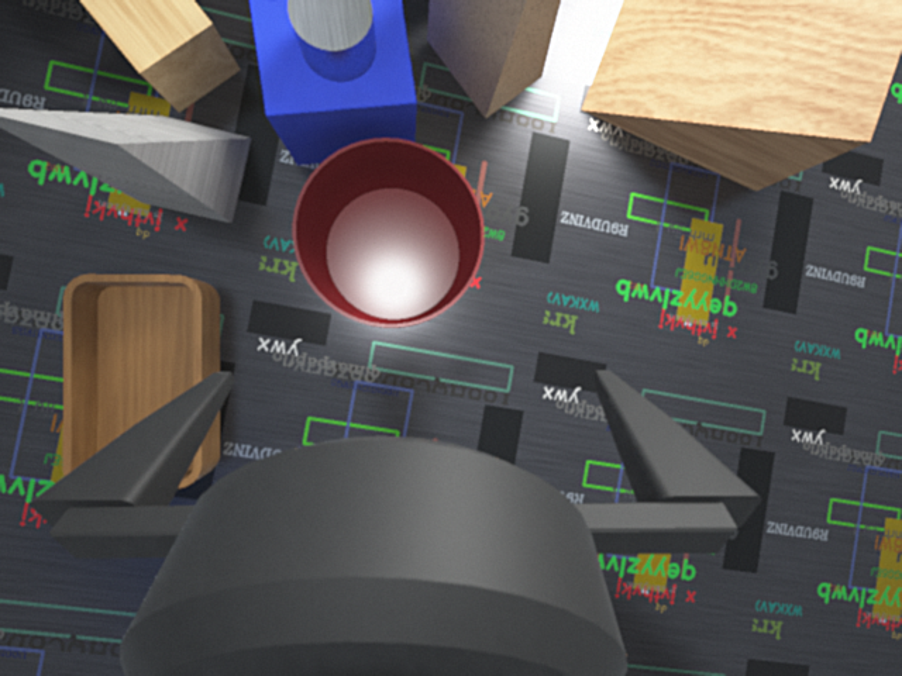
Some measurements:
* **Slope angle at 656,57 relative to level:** 28 deg
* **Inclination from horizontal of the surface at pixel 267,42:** 0 deg
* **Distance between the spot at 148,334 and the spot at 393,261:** 14.9 cm
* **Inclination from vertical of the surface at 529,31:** 0 deg
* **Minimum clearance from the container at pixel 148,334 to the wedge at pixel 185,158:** 3.8 cm
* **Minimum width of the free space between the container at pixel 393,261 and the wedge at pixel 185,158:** 5.1 cm
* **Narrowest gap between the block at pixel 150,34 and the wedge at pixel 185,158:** 0.5 cm
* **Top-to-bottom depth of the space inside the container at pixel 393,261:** 4.9 cm
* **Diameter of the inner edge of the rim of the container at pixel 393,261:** 9.2 cm
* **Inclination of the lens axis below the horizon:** 84 deg
